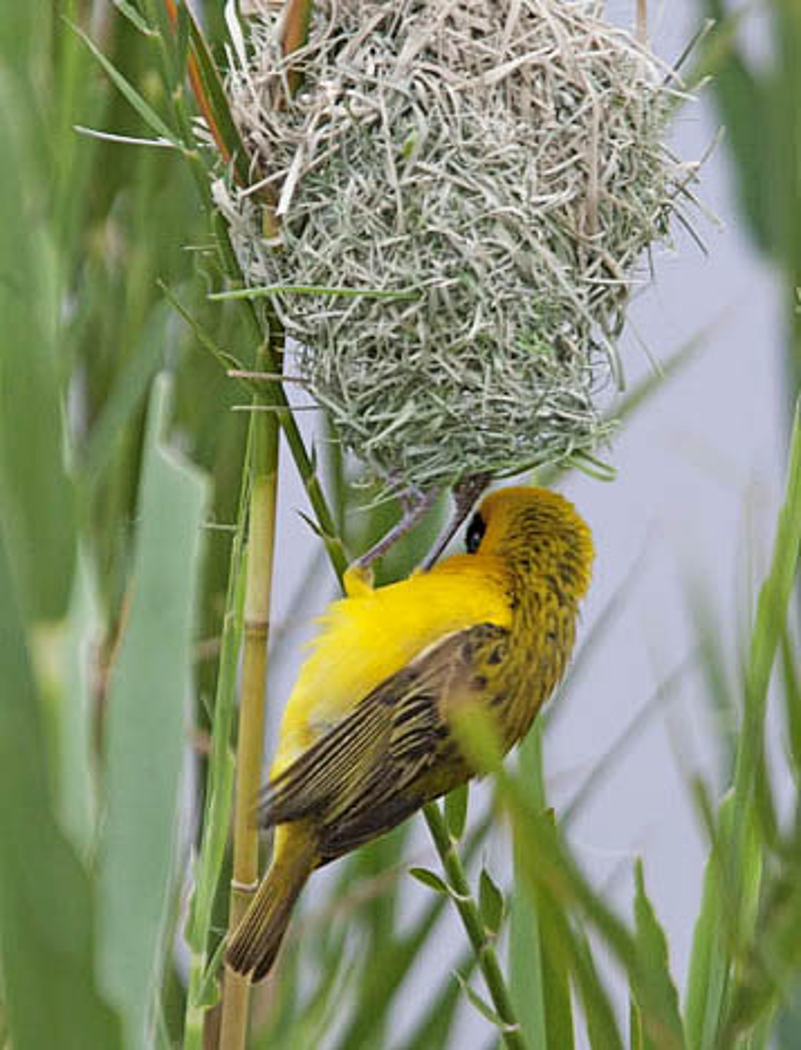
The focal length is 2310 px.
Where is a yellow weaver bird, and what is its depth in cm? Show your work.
Position in the image: (416, 694)
Edges: (227, 959), (568, 505)
Size in pixels = sqrt((568 - 227)**2 + (959 - 505)**2) = 568 px
Physical size ~ 12.8 cm
Distance from the camera = focal length * physical size / size in pixels = 2310 * 12.8 / 568 = 52.1 cm
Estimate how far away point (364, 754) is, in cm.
50.4
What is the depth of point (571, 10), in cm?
52.9
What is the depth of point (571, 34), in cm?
52.3
